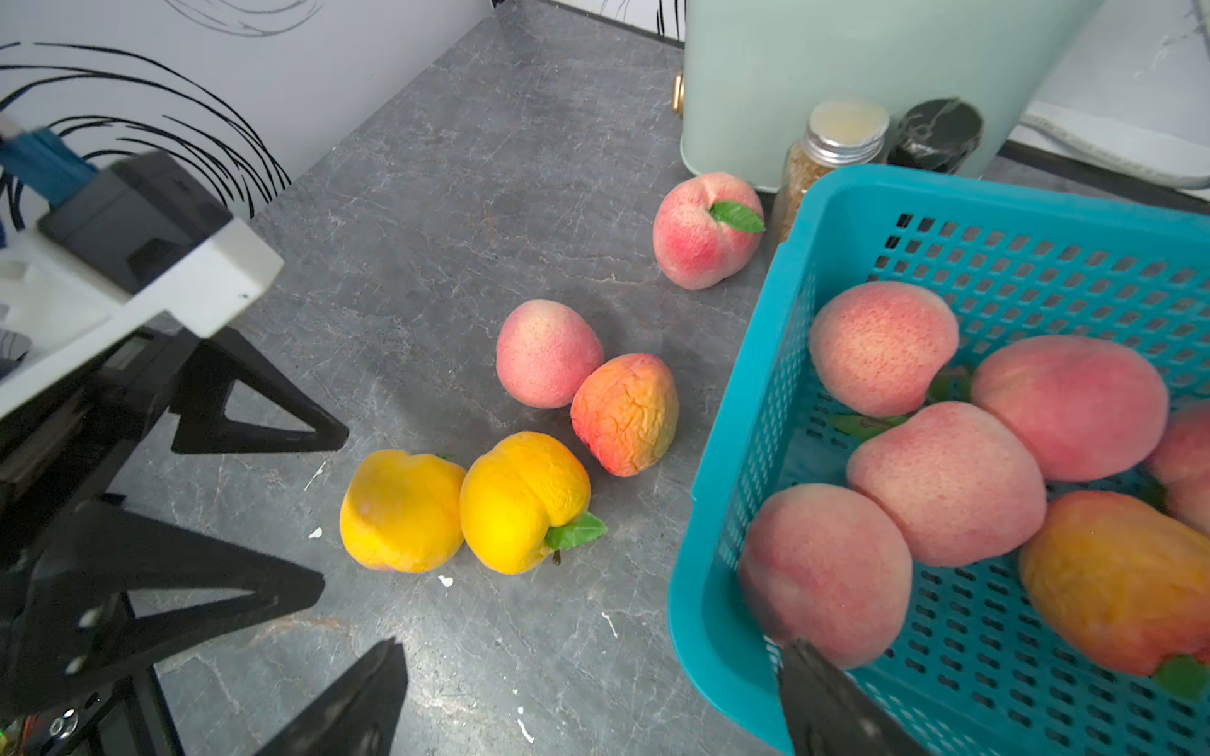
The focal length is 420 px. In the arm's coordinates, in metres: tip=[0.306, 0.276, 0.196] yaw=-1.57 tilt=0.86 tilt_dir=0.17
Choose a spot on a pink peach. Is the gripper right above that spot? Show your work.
Pink peach: pixel (703, 250)
Spot straight below the gripper: (652, 577)
Error right in the picture ≈ 0.046 m
Error up in the picture ≈ 0.195 m
Picture right, in the arm's axes = (cos(yaw), sin(yaw)) = (cos(-1.57), sin(-1.57)) = (0.001, -1.000)
Picture up, in the arm's axes = (-sin(yaw), cos(yaw)) = (1.000, 0.001)
Move = error right * picture right + error up * picture up = 0.046 * (0.001, -1.000) + 0.195 * (1.000, 0.001) = (0.195, -0.046) m
New position = tip + move = (0.306, 0.276) + (0.195, -0.046) = (0.501, 0.230) m
Length of the move = sqrt(0.195^2 + (-0.046)^2) = 0.200 m
Lined up (within 0.02 m)? 0.200 >= 0.02, so no
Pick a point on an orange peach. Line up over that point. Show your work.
Orange peach: pixel (624, 405)
Spot straight below the gripper: (652, 577)
Error right in the picture ≈ -0.009 m
Error up in the picture ≈ 0.089 m
Picture right, in the arm's axes = (cos(yaw), sin(yaw)) = (cos(-1.57), sin(-1.57)) = (0.001, -1.000)
Picture up, in the arm's axes = (-sin(yaw), cos(yaw)) = (1.000, 0.001)
Move = error right * picture right + error up * picture up = -0.009 * (0.001, -1.000) + 0.089 * (1.000, 0.001) = (0.089, 0.009) m
New position = tip + move = (0.306, 0.276) + (0.089, 0.009) = (0.395, 0.285) m
Length of the move = sqrt(0.089^2 + 0.009^2) = 0.089 m
Already lined up (within 0.02 m)? 0.089 >= 0.02, so no
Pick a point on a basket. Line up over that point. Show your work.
Basket: pixel (1035, 263)
Spot straight below the gripper: (652, 577)
Error right in the picture ≈ 0.210 m
Error up in the picture ≈ 0.146 m
Picture right, in the arm's axes = (cos(yaw), sin(yaw)) = (cos(-1.57), sin(-1.57)) = (0.001, -1.000)
Picture up, in the arm's axes = (-sin(yaw), cos(yaw)) = (1.000, 0.001)
Move = error right * picture right + error up * picture up = 0.210 * (0.001, -1.000) + 0.146 * (1.000, 0.001) = (0.146, -0.210) m
New position = tip + move = (0.306, 0.276) + (0.146, -0.210) = (0.452, 0.066) m
Length of the move = sqrt(0.146^2 + (-0.210)^2) = 0.256 m
Already lined up (within 0.02 m)? 0.256 >= 0.02, so no
